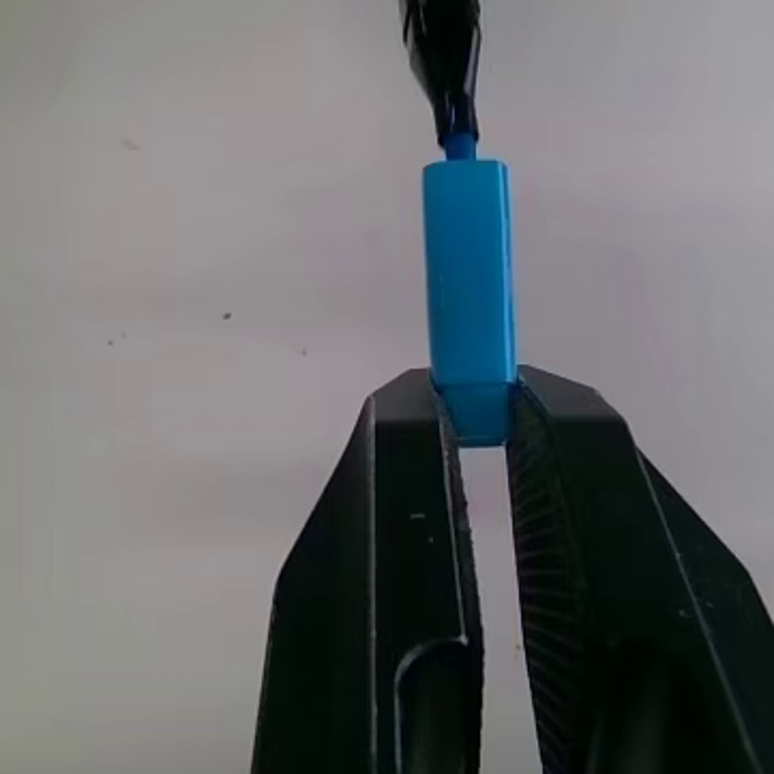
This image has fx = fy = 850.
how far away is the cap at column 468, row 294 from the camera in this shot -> Looks like 10.0 centimeters.
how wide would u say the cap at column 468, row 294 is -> 1.0 centimeters, roughly.
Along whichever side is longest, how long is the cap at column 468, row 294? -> Around 3.5 centimeters, longest side.
